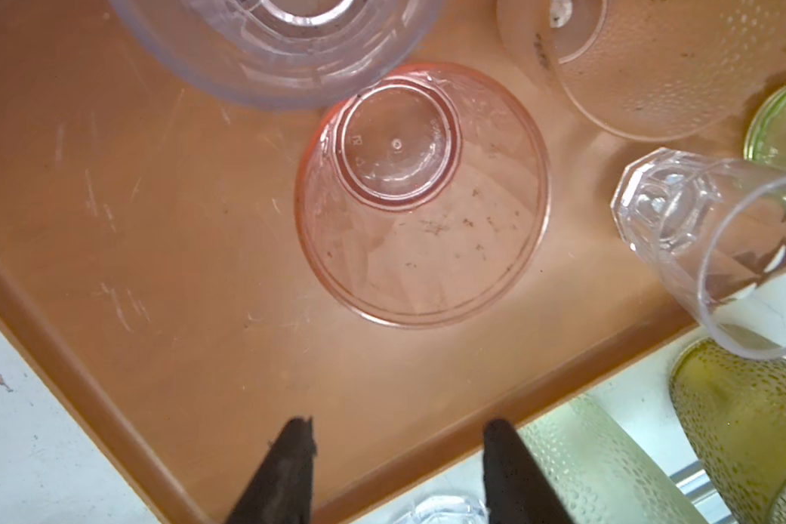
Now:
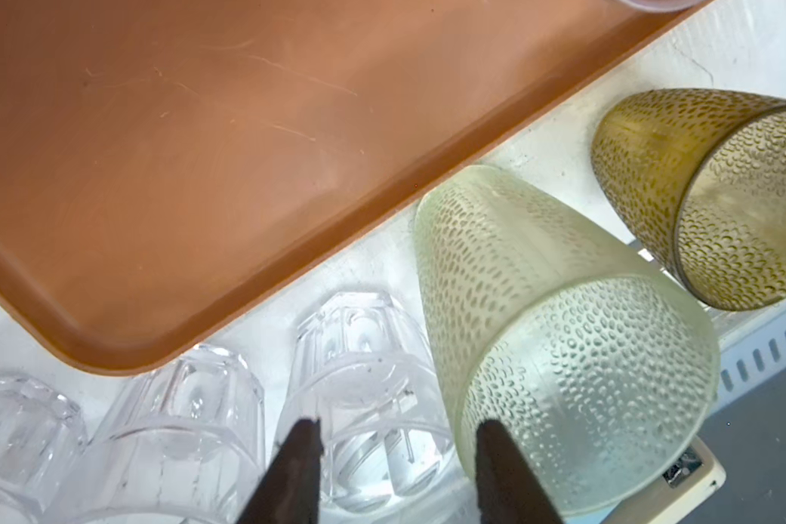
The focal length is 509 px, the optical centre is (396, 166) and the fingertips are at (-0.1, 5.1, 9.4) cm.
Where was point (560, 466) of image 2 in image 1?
out of view
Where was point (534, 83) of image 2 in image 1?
[626, 330]
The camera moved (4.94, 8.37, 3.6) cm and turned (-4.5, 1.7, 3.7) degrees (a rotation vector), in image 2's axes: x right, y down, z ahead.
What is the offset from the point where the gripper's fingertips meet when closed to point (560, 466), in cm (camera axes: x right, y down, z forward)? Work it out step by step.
Same point in image 1: out of view, so can't triangulate
Estimated depth ~ 16.0 cm
Right of the camera ~ 5.2 cm
Down from the camera ~ 8.8 cm
From the fingertips = (right, down, depth) - fingertips = (5.2, 8.8, 16.0) - (-0.1, 5.1, 9.4) = (5.3, 3.7, 6.6) cm
Is that point where the fingertips would close? no
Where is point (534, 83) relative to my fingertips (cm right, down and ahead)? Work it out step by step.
Same point in image 1: (626, 330)
Lens distortion: small, but non-square pixels can throw off triangulation
Estimated depth ~ 22.7 cm
Right of the camera ~ 6.2 cm
Down from the camera ~ -3.5 cm
From the fingertips = (right, down, depth) - fingertips = (6.2, -3.5, 22.7) - (-0.1, 5.1, 9.4) = (6.3, -8.6, 13.3) cm
Is that point where the fingertips would close? no
